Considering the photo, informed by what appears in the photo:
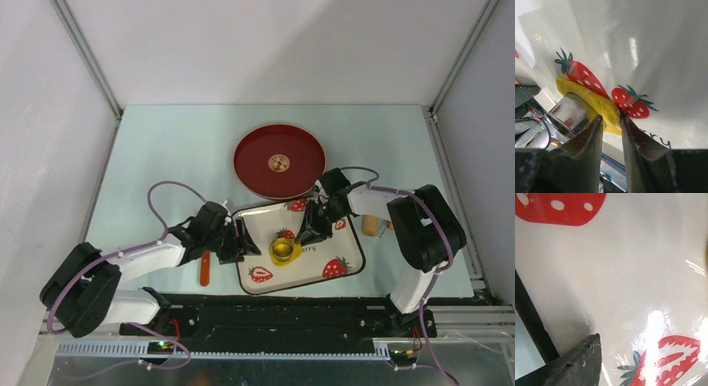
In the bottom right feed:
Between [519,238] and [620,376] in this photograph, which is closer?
[519,238]

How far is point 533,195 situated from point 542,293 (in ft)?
0.12

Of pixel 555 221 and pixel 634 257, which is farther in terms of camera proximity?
pixel 634 257

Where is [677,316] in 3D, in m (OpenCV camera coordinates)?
(0.039, 0.015, 0.184)

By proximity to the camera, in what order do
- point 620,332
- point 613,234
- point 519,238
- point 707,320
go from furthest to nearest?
point 707,320 → point 620,332 → point 613,234 → point 519,238

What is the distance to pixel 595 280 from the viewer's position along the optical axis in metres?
0.14

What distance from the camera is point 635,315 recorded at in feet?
0.54

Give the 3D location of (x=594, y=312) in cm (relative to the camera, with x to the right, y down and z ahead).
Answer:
(-0.7, 1.1, 15.0)

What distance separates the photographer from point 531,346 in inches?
5.59

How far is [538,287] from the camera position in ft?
0.43

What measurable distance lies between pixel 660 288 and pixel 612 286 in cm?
3.0

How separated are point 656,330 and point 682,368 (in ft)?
0.16

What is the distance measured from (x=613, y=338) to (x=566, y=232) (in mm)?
62

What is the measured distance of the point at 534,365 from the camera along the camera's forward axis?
146mm

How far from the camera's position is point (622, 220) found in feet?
0.45

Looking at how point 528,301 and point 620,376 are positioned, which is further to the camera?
point 620,376

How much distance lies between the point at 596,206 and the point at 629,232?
0.02m

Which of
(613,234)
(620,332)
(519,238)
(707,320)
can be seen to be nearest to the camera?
(519,238)

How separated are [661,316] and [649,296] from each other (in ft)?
0.06

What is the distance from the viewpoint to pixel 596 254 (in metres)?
0.14

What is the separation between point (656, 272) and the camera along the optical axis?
0.16 metres

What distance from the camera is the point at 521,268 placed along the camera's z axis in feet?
0.40

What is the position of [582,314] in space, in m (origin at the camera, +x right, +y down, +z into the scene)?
(-0.012, 0.011, 0.148)
